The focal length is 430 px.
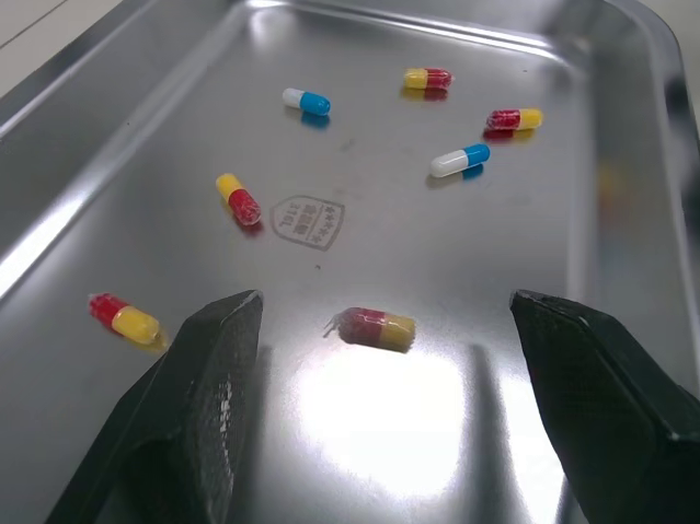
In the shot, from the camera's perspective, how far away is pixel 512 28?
0.200 metres

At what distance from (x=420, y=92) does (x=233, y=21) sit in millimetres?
101

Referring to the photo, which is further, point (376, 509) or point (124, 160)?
point (124, 160)

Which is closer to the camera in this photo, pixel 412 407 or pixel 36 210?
pixel 412 407

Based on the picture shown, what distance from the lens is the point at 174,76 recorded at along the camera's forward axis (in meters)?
0.183

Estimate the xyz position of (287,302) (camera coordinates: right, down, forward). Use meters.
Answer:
(-0.018, 0.012, 0.124)

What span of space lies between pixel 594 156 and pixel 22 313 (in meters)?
0.187

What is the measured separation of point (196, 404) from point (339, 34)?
7.62 inches

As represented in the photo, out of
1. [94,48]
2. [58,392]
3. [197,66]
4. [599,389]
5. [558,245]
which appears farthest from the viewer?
[197,66]

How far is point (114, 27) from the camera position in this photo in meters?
0.166

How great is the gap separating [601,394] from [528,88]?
6.12 inches

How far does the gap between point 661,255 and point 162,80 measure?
18.8 centimetres

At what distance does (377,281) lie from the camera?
0.129 m

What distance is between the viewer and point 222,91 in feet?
0.591

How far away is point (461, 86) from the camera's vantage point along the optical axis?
7.22 inches

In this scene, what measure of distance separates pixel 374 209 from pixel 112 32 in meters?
0.123

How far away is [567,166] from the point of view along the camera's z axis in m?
0.155

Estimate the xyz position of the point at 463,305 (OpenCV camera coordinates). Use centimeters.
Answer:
(3.3, 1.3, 12.4)

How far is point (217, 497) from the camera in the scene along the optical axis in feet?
0.219

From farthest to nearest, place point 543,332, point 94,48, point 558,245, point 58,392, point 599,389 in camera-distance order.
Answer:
1. point 94,48
2. point 558,245
3. point 58,392
4. point 543,332
5. point 599,389

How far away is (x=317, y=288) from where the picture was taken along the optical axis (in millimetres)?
127

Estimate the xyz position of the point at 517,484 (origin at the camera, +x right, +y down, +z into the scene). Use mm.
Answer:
(38, 51, 98)
